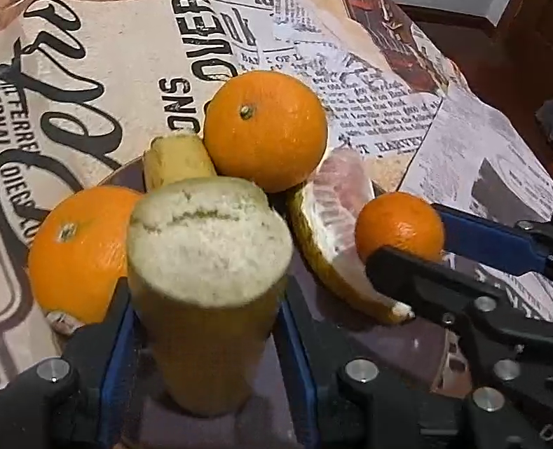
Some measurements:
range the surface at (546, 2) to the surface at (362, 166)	210.4 centimetres
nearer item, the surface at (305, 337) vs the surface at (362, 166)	The surface at (305, 337)
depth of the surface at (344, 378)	7.9 centimetres
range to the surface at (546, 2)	158.5 centimetres
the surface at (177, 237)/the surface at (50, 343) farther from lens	The surface at (50, 343)
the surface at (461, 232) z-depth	16.9 centimetres
